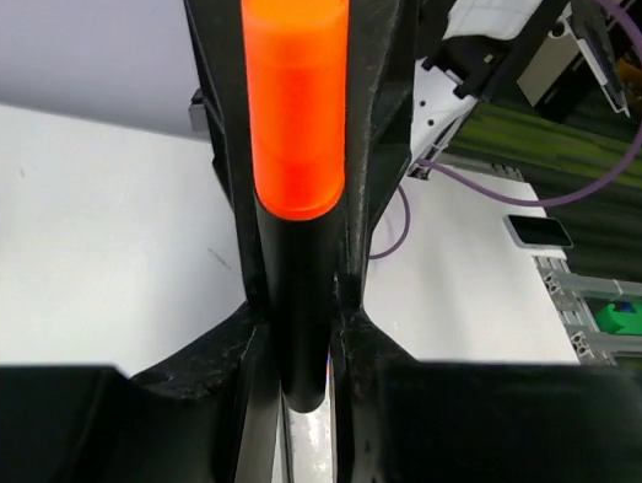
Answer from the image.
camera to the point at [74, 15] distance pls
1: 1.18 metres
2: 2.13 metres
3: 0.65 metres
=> 3
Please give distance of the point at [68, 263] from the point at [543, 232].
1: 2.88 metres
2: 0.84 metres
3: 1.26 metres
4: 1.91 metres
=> 2
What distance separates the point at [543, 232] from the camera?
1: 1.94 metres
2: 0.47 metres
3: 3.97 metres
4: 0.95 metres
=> 4
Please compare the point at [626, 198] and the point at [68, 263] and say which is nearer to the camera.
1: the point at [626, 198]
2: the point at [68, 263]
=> 2
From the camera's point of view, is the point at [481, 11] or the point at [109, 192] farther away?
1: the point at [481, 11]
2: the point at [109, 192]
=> 2
